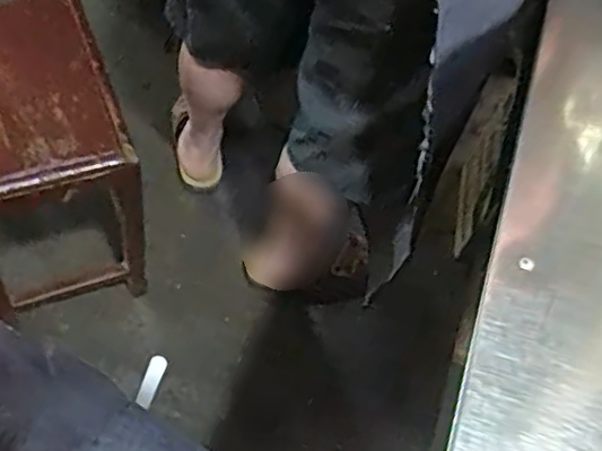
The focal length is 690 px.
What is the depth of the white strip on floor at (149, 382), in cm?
48.5
